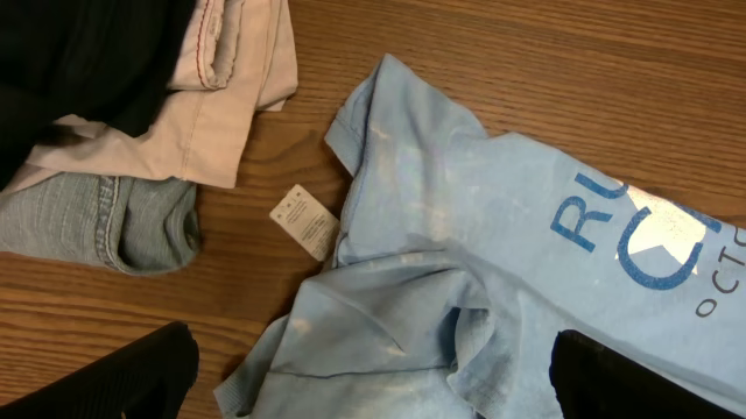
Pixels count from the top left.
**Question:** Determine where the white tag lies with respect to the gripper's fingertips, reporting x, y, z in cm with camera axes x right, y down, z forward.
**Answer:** (-4.4, -3.0, 13.7)

